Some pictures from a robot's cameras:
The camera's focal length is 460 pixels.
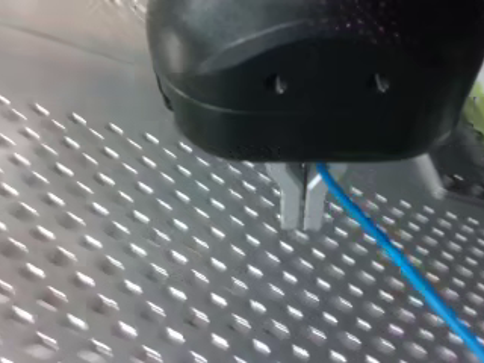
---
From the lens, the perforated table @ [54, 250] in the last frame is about 21.0 centimetres away.
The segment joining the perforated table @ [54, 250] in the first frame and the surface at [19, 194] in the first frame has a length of 3.5 centimetres.
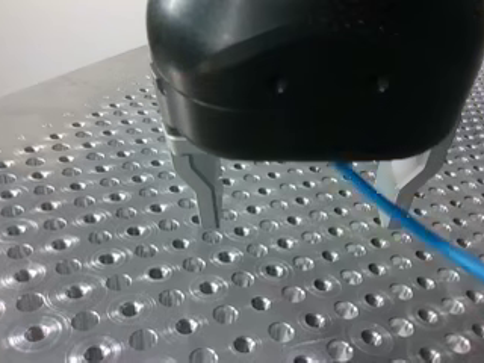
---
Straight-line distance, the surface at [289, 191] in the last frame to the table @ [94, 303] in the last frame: 11.7 centimetres.
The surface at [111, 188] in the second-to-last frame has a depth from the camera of 24.3 centimetres.
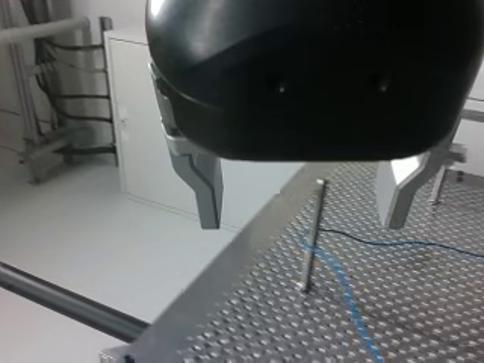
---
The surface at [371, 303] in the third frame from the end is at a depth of 25.0 centimetres.
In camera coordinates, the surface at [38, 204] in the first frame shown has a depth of 22.2 centimetres.
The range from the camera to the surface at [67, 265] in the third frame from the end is 20.6 centimetres.
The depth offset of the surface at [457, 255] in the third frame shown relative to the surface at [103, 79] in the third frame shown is -146.8 centimetres.
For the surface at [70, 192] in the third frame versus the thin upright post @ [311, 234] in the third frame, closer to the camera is the thin upright post @ [311, 234] in the third frame.
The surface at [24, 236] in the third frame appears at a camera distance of 179.7 centimetres.
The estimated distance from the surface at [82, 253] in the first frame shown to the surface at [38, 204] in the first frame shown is 3.3 centimetres.
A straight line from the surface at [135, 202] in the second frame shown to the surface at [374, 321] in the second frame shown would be 11.6 centimetres long.
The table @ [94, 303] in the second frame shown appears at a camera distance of 15.6 centimetres.
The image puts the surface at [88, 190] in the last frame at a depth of 212.1 centimetres.
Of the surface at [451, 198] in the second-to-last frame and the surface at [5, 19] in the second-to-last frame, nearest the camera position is the surface at [451, 198] in the second-to-last frame.
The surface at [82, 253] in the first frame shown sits 21.3 centimetres from the camera.
